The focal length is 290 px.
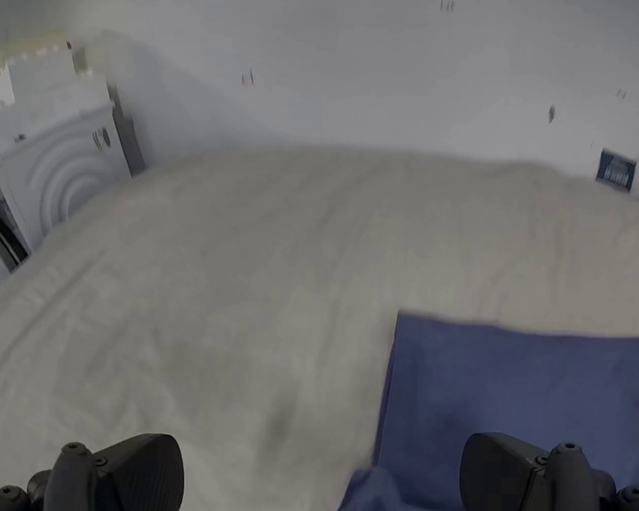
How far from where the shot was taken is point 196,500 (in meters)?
0.134

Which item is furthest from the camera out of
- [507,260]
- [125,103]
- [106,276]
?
[125,103]

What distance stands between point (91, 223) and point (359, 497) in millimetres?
817

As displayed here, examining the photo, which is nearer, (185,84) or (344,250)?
(344,250)

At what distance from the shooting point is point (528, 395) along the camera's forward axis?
0.169 meters

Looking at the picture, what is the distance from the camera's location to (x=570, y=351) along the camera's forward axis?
192mm

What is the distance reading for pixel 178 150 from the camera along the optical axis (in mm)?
1077

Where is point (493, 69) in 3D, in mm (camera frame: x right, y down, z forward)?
(487, -560, 633)

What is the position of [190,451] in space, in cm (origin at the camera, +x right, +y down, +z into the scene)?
(-9.6, 14.0, 16.4)

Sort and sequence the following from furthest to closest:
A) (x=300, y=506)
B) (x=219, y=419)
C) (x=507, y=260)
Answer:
(x=507, y=260), (x=219, y=419), (x=300, y=506)

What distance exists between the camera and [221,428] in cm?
18.0

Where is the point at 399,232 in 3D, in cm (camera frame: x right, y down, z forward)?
(10.7, -3.2, 38.0)

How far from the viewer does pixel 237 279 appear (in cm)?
32.5

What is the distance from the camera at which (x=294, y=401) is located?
19.6 centimetres

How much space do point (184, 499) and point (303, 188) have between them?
20.16 inches

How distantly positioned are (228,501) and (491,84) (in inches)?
40.03

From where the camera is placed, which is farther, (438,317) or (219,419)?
(438,317)

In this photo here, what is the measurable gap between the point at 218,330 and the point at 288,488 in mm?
162

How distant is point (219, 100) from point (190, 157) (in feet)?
0.778

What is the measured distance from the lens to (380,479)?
140 mm

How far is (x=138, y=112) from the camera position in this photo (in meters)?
1.016

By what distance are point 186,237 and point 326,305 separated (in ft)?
0.930

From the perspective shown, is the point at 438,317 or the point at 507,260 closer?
the point at 438,317
